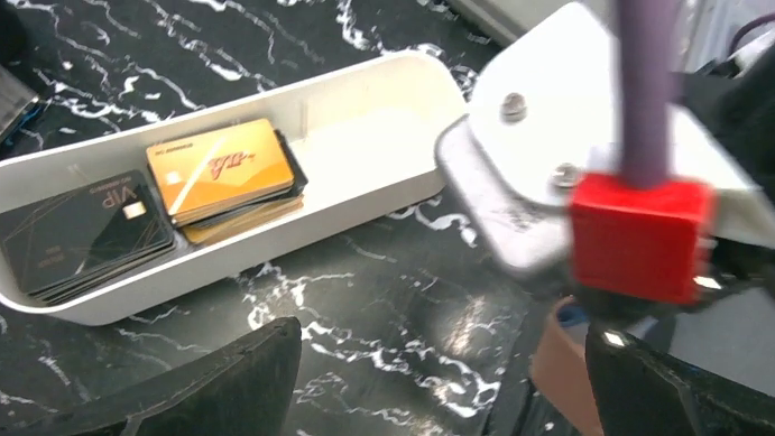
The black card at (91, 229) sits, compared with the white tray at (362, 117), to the left in the photo.
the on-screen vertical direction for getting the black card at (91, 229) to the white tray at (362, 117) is up
